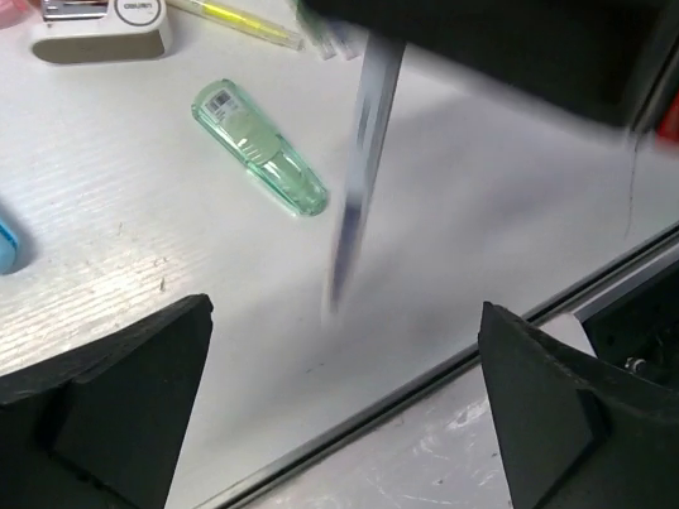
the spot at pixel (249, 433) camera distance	257 millimeters
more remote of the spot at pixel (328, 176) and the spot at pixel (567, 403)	the spot at pixel (328, 176)
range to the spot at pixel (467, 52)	107 millimeters
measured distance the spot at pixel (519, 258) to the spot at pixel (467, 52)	211 millimeters
